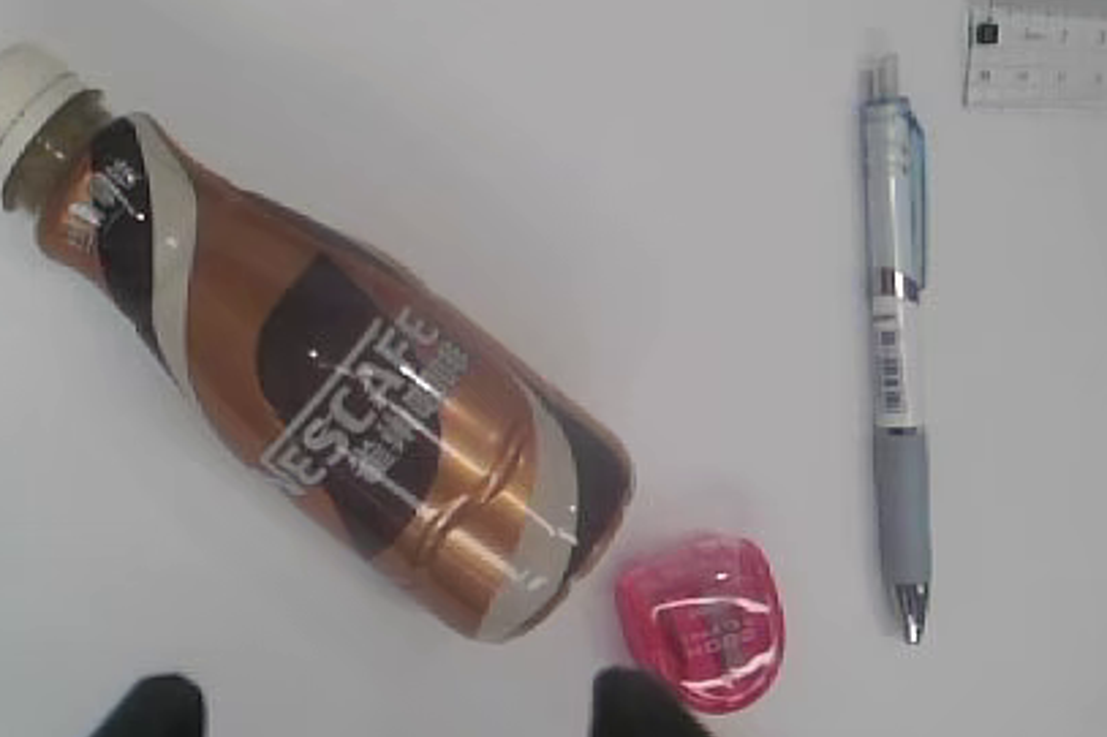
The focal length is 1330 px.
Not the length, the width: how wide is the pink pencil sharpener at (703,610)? 38 millimeters
